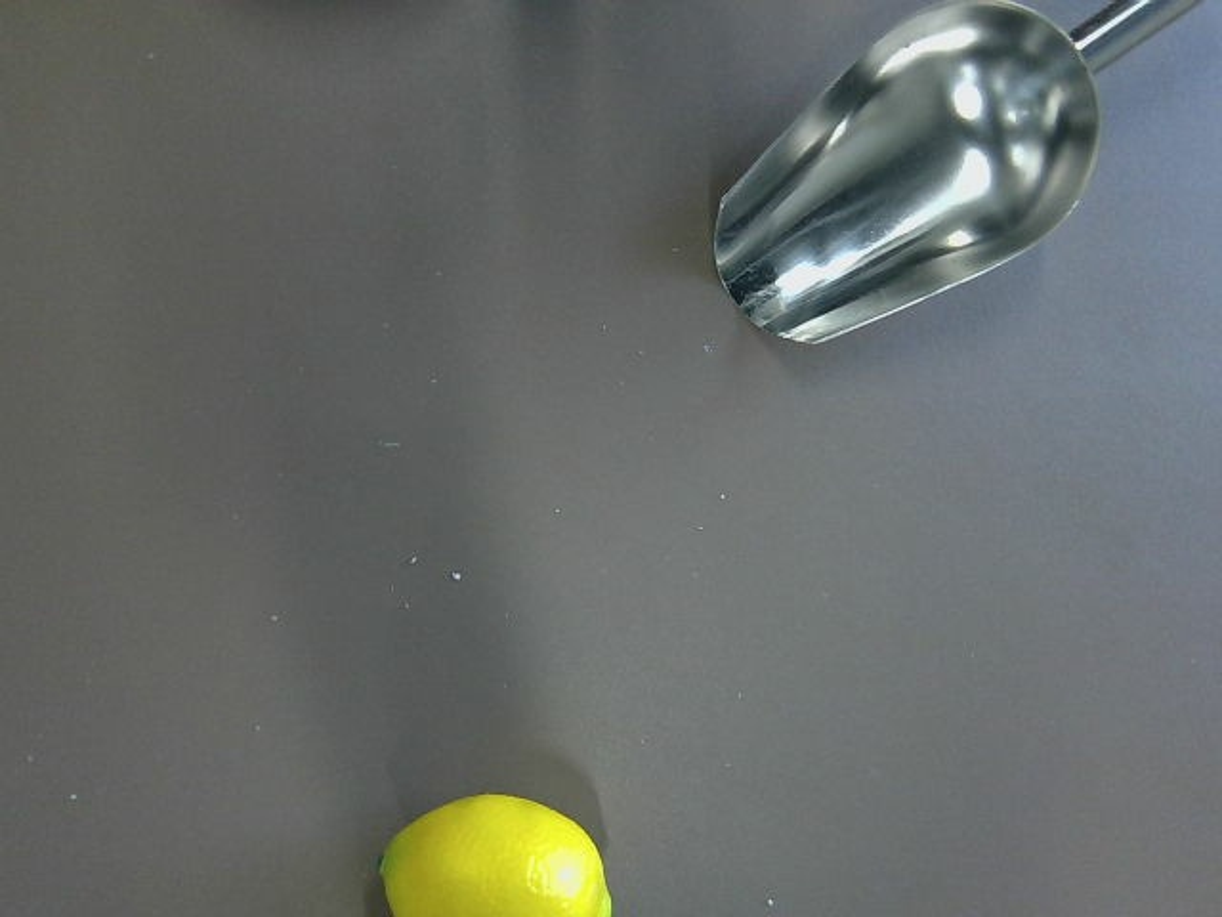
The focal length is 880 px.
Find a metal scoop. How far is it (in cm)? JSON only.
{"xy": [898, 170], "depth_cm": 33.6}
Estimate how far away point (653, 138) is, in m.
0.362
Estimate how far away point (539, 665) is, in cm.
37.7
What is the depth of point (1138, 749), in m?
0.379
